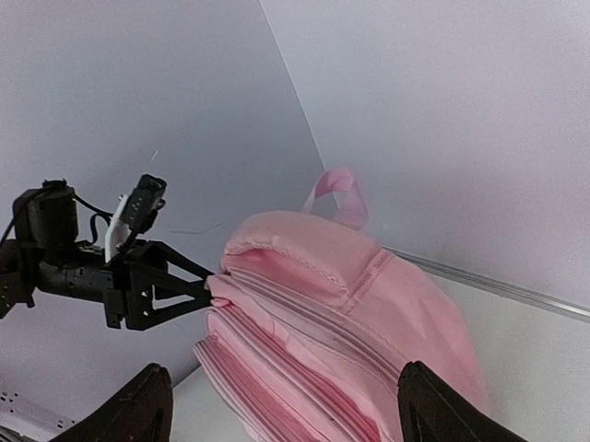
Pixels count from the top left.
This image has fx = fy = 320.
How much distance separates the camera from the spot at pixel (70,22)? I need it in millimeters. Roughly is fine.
The depth of the spot at pixel (70,22) is 403 millimeters.
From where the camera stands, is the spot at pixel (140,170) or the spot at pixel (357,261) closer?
From the camera's viewpoint, the closer of the spot at pixel (140,170) and the spot at pixel (357,261) is the spot at pixel (357,261).
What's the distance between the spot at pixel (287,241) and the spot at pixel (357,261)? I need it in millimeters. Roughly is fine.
Measured point to point, the spot at pixel (287,241) and the spot at pixel (357,261) are 47 millimeters apart.
